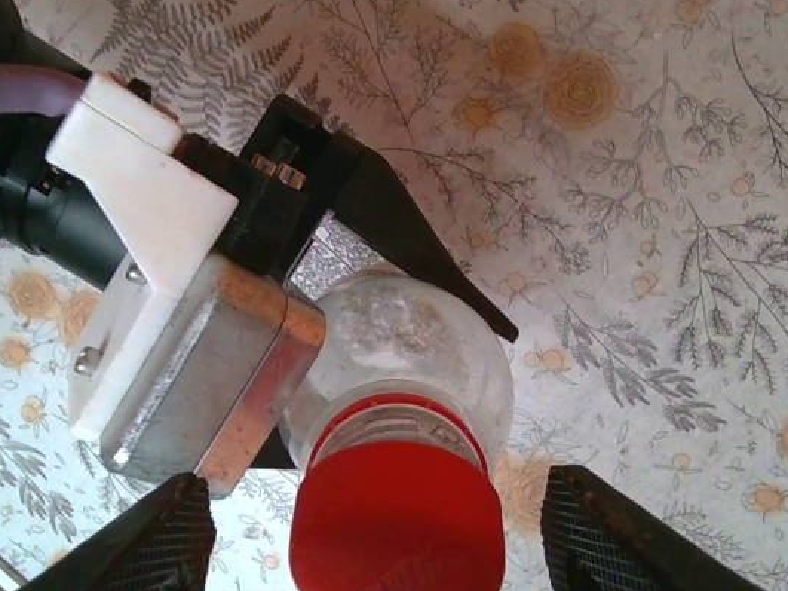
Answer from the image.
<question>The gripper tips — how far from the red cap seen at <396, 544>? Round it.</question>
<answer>about 0.02 meters</answer>
